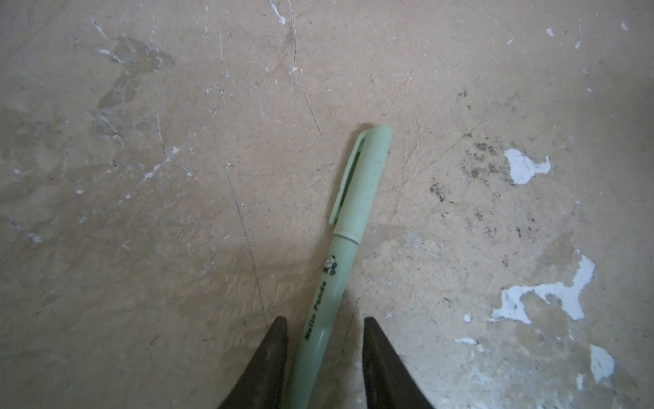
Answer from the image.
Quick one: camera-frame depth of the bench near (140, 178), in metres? In this image, the depth of the bench near (140, 178) is roughly 0.11 m.
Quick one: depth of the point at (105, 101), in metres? In this image, the depth of the point at (105, 101) is roughly 0.11 m.
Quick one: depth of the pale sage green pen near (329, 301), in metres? In this image, the depth of the pale sage green pen near (329, 301) is roughly 0.09 m.
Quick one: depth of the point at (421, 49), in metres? In this image, the depth of the point at (421, 49) is roughly 0.15 m.
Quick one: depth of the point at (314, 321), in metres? In this image, the depth of the point at (314, 321) is roughly 0.09 m.
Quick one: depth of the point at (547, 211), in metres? In this image, the depth of the point at (547, 211) is roughly 0.13 m.
